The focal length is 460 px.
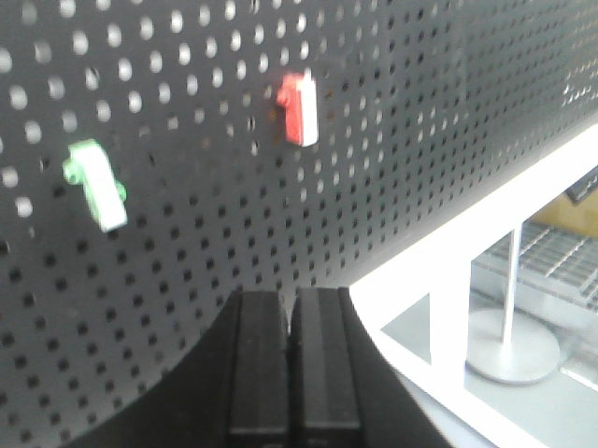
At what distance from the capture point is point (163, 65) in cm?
23.4

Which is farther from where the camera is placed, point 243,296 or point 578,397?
point 578,397

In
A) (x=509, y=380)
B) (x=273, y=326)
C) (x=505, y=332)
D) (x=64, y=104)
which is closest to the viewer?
(x=273, y=326)

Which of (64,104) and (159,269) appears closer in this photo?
(64,104)

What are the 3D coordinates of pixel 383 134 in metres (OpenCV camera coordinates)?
(0.072, -0.053, 0.352)

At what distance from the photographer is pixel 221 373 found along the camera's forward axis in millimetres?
77

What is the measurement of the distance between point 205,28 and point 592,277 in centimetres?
136.0

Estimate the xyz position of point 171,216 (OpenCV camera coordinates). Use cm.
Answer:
(-6.6, 0.7, 26.1)

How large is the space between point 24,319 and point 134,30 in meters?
0.152

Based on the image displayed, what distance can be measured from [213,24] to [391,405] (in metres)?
0.221

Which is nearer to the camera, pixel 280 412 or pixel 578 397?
pixel 280 412

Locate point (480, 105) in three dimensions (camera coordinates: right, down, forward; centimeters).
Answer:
(17.3, -9.0, 41.9)

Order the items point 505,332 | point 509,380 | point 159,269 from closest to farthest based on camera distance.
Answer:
point 159,269 → point 509,380 → point 505,332

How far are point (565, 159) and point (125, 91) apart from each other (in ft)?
1.681

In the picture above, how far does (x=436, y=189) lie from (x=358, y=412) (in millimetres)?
371

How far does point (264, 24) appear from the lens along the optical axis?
263mm

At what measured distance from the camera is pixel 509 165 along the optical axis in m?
0.490

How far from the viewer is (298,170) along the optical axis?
0.309m

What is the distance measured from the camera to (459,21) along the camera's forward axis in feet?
1.201

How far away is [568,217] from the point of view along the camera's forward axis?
4.614ft

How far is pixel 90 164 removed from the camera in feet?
0.690

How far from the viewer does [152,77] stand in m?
0.232

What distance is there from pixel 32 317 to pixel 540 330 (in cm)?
142.2
